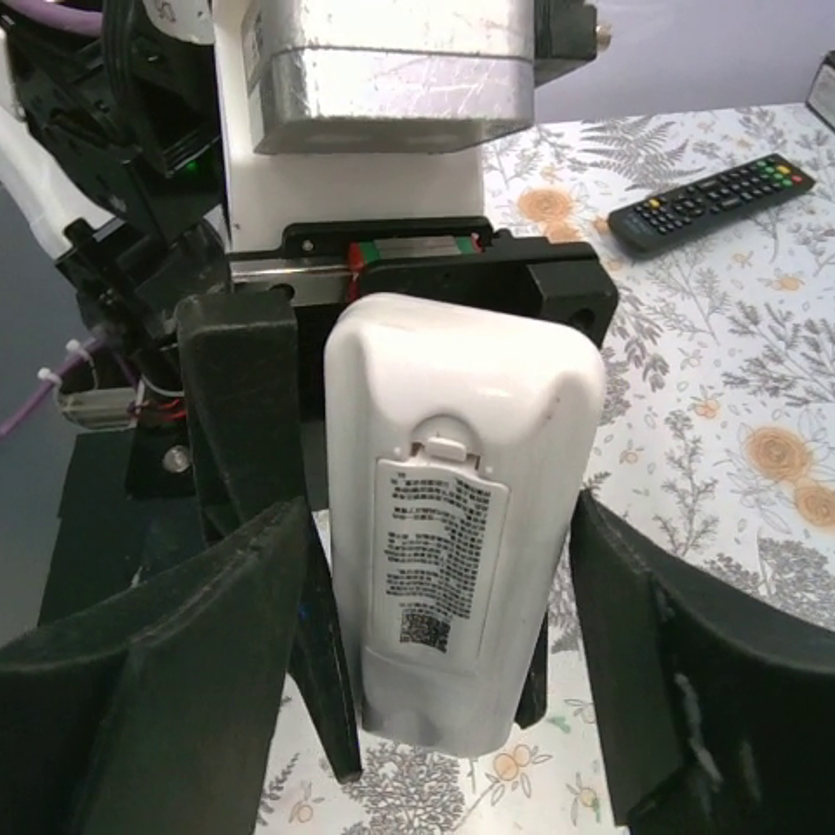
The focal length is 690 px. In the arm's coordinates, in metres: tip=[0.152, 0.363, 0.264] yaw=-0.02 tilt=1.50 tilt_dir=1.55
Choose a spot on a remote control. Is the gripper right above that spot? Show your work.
Remote control: at (649, 227)
Spot straight below the gripper: (437, 512)
Offset right in the picture: about 0.149 m
Offset up in the picture: about 0.357 m
Picture right, in the arm's axes = (cos(yaw), sin(yaw)) = (cos(-0.02), sin(-0.02)) = (1.000, -0.020)
Picture up, in the arm's axes = (-sin(yaw), cos(yaw)) = (0.020, 1.000)
Move = offset right * picture right + offset up * picture up = 0.149 * (1.000, -0.020) + 0.357 * (0.020, 1.000) = (0.156, 0.354) m
Goal = tip + move = (0.152, 0.363) + (0.156, 0.354) = (0.308, 0.717) m
Length of the move = sqrt(0.156^2 + 0.354^2) = 0.387 m
Lined up (within 0.02 m)? 0.387 >= 0.02, so no
